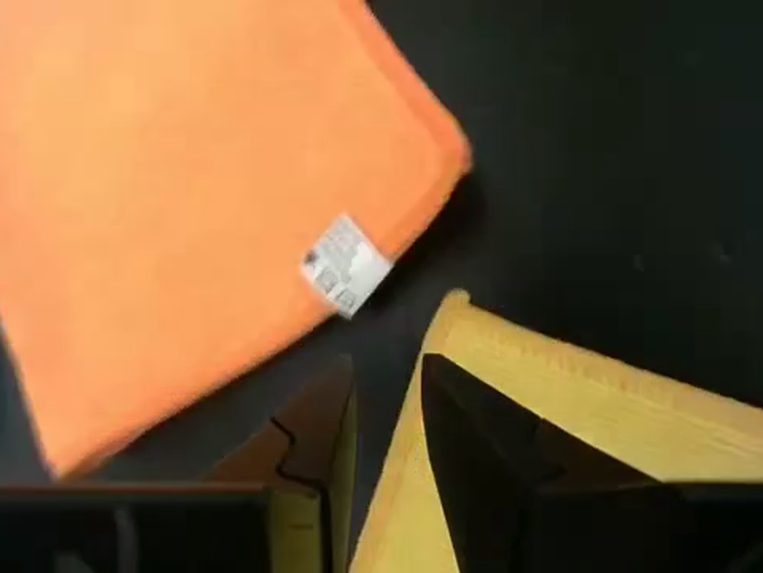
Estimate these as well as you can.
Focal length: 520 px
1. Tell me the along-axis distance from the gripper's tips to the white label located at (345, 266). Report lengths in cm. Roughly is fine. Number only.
4
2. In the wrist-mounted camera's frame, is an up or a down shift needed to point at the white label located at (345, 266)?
up
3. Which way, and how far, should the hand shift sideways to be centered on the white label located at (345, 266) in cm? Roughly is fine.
1 left
